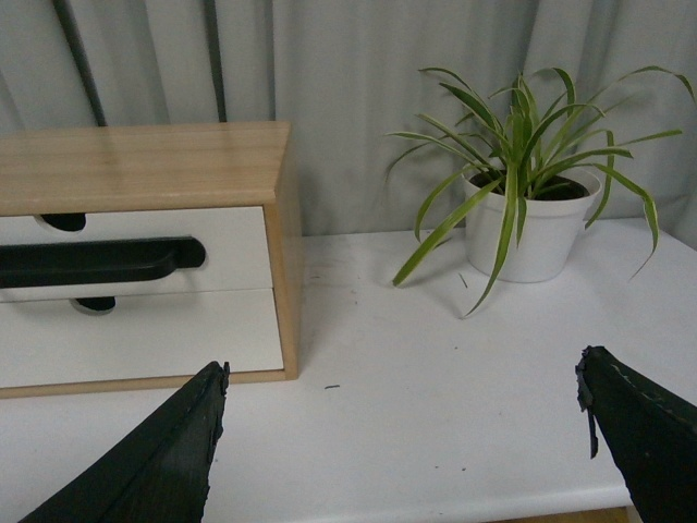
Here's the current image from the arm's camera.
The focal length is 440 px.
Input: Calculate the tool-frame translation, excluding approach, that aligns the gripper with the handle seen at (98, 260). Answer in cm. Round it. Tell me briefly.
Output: Move 21 cm left and 10 cm down.
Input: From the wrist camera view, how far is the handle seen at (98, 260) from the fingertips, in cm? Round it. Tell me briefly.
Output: 32 cm in a straight line.
